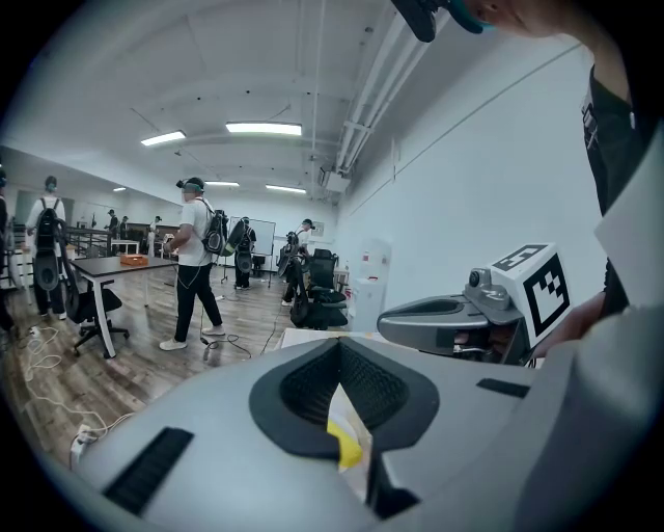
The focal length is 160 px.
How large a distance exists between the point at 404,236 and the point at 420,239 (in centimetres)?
26.0

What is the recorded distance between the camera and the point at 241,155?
330.9cm

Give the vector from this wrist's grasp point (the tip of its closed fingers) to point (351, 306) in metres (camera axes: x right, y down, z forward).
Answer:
(0.204, 0.497, 1.737)

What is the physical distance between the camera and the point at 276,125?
5.627 ft

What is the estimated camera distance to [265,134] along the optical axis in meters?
2.629

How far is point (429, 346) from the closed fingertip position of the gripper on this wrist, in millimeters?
89

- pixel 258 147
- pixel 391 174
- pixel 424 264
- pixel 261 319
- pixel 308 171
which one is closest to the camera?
pixel 424 264

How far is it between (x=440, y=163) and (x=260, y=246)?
4.011 metres

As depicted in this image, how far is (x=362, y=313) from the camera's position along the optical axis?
1661mm

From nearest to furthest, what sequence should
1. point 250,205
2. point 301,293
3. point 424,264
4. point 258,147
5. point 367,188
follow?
point 424,264 < point 301,293 < point 367,188 < point 258,147 < point 250,205

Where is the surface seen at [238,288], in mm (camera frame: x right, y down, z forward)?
(-2167, 631, 3207)

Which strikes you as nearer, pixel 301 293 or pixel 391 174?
pixel 301 293

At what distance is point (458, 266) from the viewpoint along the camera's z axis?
2.785 ft

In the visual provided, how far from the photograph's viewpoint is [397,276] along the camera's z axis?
1518 mm

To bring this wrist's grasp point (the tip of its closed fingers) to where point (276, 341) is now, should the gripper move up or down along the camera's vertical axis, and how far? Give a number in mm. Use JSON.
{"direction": "down", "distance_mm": 884}

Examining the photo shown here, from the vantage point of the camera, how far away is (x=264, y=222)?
3.855 meters

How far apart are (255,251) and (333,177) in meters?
2.679

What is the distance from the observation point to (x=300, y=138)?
279.0 cm

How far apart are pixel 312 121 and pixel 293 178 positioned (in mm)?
2300

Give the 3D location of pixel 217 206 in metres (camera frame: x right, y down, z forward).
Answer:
(-3.888, -1.816, 4.385)

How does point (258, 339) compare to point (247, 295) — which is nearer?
point (258, 339)

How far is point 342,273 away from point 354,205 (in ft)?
5.017

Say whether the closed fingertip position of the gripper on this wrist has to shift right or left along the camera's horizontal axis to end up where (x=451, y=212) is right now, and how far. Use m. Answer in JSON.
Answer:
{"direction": "right", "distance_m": 0.812}

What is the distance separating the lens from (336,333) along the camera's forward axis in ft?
2.127

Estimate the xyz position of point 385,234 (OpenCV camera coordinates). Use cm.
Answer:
(64.1, -32.6, 187.4)

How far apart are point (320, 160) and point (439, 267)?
3450 millimetres

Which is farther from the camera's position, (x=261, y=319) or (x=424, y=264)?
(x=261, y=319)
